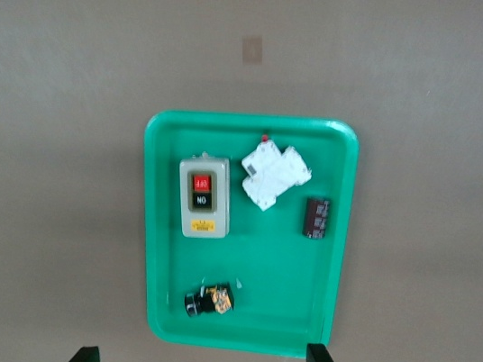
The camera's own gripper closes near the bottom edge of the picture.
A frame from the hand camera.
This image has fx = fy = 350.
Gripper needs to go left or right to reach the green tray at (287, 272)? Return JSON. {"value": "right"}
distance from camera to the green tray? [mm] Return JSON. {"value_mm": 493}
